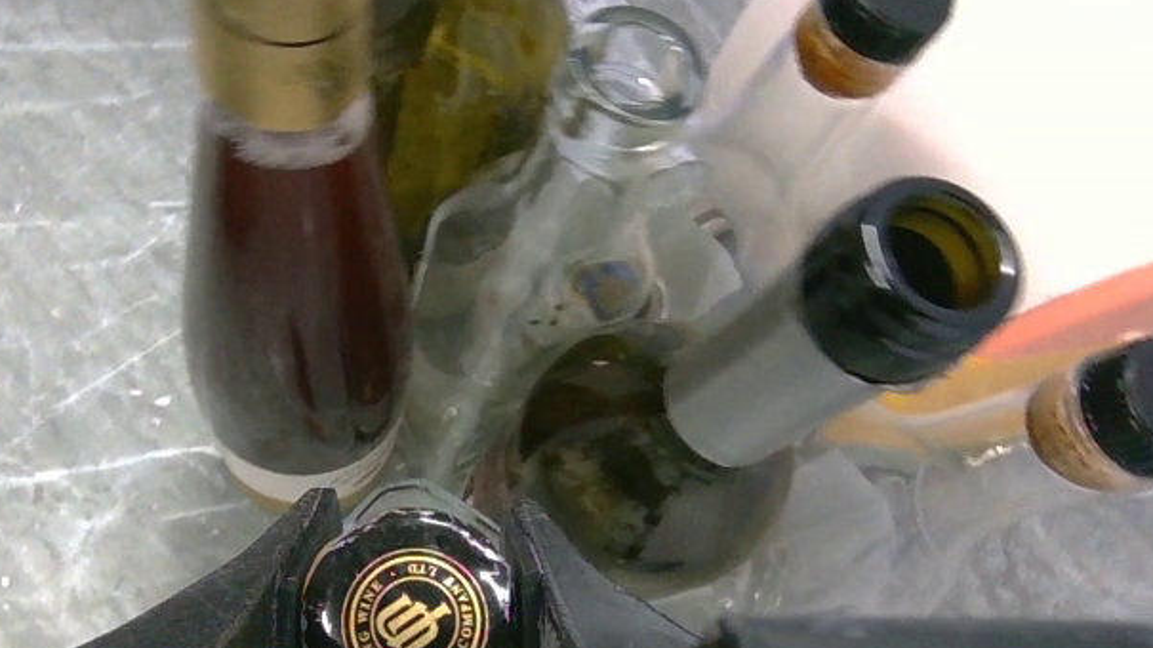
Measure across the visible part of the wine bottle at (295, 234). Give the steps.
True size ≈ 4.7 cm
Edge pixels: (189, 234), (395, 234)
Size in the image = 395 - 189 = 206 px
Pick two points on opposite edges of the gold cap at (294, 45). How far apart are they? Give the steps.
True size ≈ 2.8 cm
Edge pixels: (197, 45), (370, 45)
Size in the image = 370 - 197 = 173 px
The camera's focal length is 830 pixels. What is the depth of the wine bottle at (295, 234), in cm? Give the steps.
Depth = focal length * true size / size in the image = 830 * 4.7 / 206 = 18.9 cm
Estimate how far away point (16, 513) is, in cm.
36.3
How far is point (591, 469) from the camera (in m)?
0.21
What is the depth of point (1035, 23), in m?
0.24
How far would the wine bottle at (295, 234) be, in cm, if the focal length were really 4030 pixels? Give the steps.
Depth = focal length * true size / size in the image = 4030 * 4.7 / 206 = 91.9 cm
